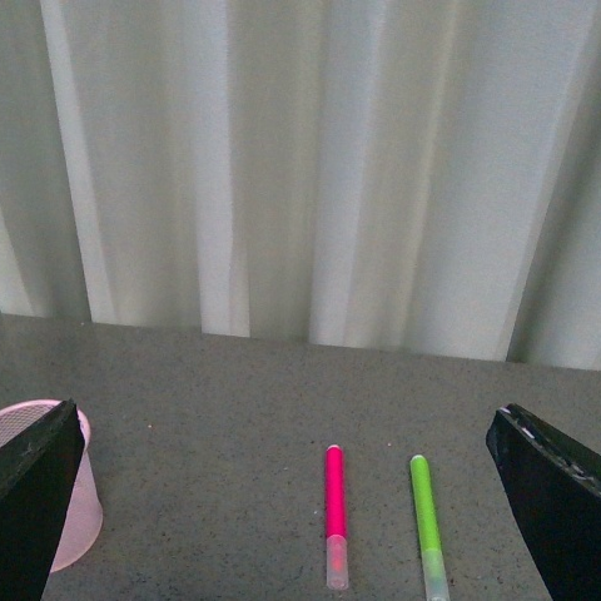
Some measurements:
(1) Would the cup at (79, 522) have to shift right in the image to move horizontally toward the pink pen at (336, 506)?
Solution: Yes.
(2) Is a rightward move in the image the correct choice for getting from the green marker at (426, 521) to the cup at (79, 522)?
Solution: No.
